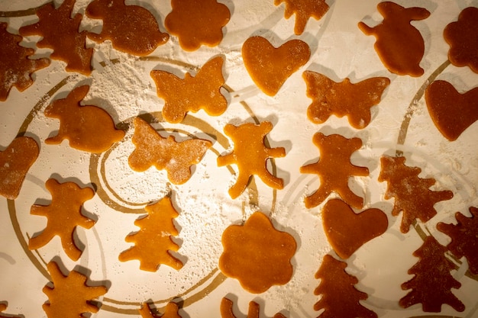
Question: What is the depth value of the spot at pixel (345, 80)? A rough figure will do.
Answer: 18 inches

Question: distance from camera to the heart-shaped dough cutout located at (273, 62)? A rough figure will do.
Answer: 18 inches

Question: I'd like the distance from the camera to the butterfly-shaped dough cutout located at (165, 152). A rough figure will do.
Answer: 17 inches

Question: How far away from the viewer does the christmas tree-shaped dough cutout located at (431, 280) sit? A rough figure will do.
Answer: 18 inches

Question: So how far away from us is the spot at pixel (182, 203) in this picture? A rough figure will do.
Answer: 18 inches

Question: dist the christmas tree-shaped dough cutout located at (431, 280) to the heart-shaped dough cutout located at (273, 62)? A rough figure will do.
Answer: 8 inches

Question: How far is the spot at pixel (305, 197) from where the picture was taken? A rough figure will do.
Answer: 18 inches

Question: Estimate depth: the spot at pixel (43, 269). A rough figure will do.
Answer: 18 inches

